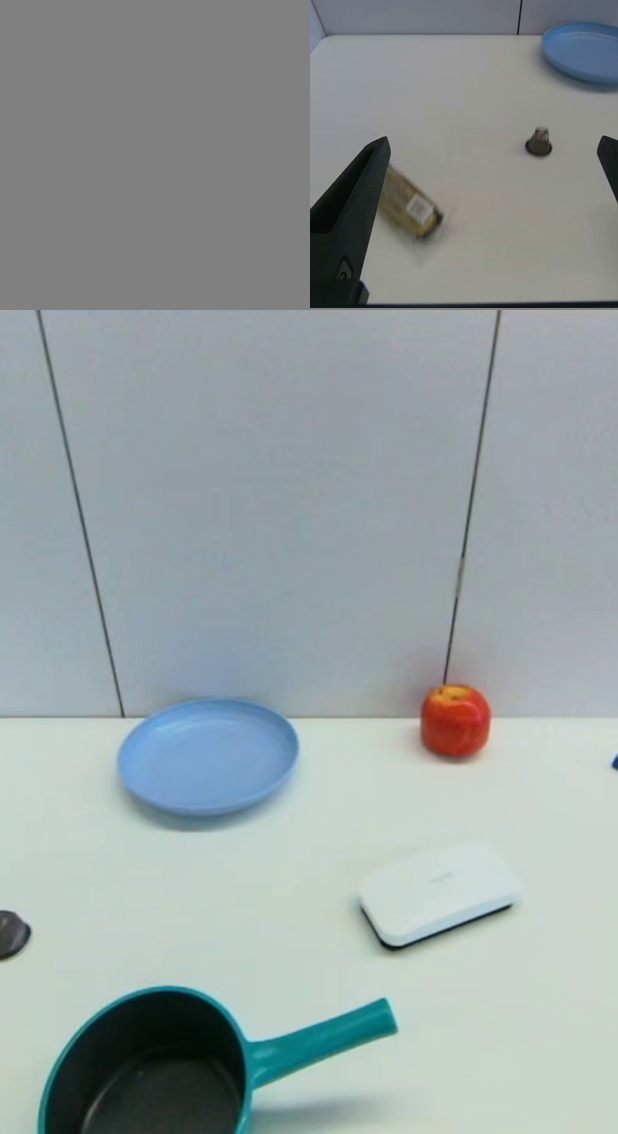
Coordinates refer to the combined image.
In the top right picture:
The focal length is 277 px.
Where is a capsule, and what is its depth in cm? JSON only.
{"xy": [539, 141], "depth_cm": 34.3}
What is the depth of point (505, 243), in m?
0.28
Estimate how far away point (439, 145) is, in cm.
36.3
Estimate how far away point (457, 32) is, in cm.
56.7
